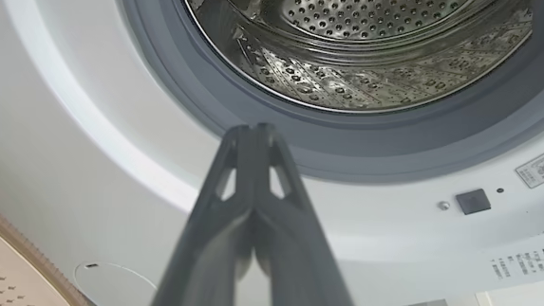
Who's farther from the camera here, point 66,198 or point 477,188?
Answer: point 66,198
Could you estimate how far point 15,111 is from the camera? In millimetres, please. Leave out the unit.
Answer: 396
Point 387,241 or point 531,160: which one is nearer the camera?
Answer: point 531,160
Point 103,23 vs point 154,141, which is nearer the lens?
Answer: point 103,23
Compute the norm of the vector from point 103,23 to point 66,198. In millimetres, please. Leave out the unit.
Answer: 199
